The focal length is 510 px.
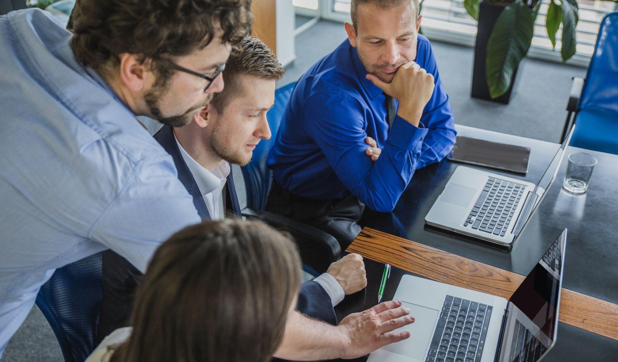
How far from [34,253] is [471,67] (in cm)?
423

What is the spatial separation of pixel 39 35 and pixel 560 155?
55.3 inches

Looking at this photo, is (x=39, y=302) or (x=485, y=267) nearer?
(x=39, y=302)

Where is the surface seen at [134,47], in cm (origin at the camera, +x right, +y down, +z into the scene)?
(-33, -26, 98)

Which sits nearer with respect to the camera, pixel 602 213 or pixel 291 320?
pixel 291 320

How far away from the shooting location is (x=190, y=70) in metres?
1.03

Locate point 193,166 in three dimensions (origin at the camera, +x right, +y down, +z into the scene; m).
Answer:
(-0.33, -0.04, 1.46)

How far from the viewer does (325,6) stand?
5.44 meters

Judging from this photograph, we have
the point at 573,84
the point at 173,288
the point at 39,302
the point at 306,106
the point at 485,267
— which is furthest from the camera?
the point at 573,84

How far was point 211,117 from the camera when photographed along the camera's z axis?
1436 mm

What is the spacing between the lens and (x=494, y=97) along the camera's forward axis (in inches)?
125

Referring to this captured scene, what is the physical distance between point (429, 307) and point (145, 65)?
0.85m

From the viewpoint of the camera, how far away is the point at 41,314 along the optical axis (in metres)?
2.22

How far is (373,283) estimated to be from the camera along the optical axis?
1.33 metres

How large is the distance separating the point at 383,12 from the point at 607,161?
96 cm

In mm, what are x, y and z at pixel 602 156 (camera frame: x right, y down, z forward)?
(1064, -91, 1850)

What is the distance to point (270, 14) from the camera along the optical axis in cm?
398

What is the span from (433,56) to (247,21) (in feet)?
4.03

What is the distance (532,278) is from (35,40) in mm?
1152

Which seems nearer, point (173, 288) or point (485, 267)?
point (173, 288)

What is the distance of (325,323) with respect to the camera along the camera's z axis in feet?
3.69

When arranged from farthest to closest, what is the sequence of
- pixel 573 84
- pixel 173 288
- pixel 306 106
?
1. pixel 573 84
2. pixel 306 106
3. pixel 173 288

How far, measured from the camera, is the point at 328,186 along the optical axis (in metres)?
1.90
